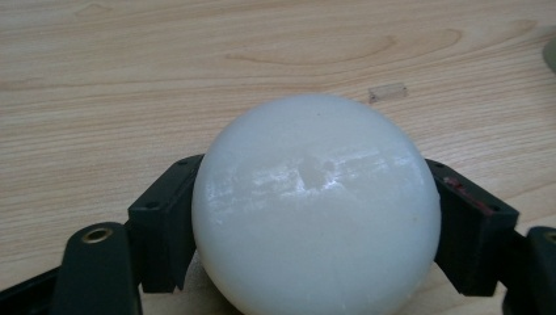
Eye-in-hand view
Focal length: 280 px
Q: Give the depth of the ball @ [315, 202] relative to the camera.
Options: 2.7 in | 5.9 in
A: 2.7 in
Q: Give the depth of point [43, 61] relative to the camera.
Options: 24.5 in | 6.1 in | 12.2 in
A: 6.1 in
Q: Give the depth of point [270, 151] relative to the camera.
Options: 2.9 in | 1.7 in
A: 2.9 in
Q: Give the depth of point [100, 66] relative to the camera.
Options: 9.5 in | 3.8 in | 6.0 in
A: 6.0 in
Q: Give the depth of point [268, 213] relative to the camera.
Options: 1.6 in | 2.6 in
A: 2.6 in
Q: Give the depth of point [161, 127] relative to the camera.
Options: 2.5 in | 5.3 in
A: 5.3 in
